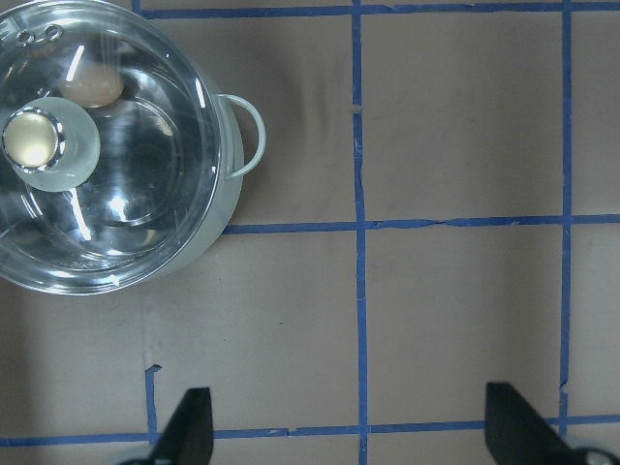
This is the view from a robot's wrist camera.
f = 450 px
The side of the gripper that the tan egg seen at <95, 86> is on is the left.
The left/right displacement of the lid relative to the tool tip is twenty-two centimetres left.
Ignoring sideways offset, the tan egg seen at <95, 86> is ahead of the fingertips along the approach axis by twenty-eight centimetres.
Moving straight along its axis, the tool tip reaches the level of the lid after thirty-one centimetres.
